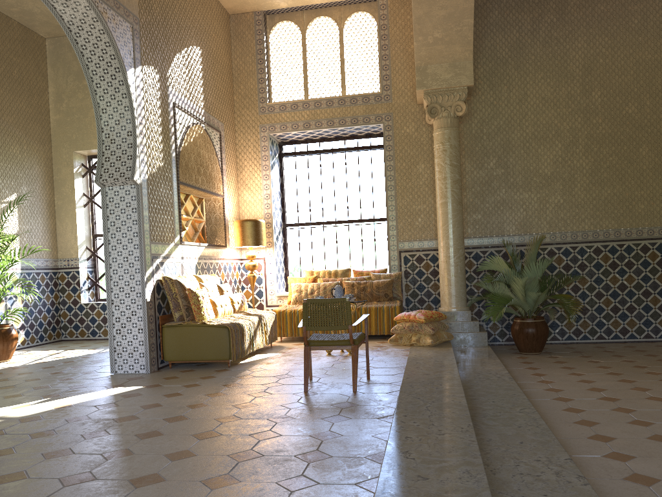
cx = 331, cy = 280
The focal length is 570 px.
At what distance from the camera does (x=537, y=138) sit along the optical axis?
13.0 metres

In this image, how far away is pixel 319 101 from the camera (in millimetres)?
13848

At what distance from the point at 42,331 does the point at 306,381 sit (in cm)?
986

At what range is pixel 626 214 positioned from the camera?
12739 millimetres

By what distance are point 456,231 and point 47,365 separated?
8721mm

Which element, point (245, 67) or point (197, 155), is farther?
point (245, 67)

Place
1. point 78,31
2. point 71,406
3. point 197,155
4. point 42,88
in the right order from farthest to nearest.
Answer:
point 42,88 > point 197,155 > point 78,31 > point 71,406

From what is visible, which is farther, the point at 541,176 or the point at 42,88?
the point at 42,88

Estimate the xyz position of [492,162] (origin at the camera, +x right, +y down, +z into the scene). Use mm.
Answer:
(3721, -2714, 13204)

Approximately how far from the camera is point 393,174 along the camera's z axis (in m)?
13.6

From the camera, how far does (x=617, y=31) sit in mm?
12670

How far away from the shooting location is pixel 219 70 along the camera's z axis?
1328 cm

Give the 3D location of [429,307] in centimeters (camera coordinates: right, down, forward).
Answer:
(233, 64, 1354)

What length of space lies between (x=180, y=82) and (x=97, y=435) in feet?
25.0

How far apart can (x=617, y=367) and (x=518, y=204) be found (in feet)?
14.9

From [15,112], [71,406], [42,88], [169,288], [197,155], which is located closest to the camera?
[71,406]

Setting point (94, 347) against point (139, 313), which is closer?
point (139, 313)

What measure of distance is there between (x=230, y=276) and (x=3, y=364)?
4.95 m

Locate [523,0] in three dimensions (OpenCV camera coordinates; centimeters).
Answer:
(436, -635, 1299)

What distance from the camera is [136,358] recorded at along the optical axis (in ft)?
30.9

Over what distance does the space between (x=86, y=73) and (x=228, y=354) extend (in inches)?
199

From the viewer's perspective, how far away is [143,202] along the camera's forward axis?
31.1 feet

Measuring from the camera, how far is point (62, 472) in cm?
473
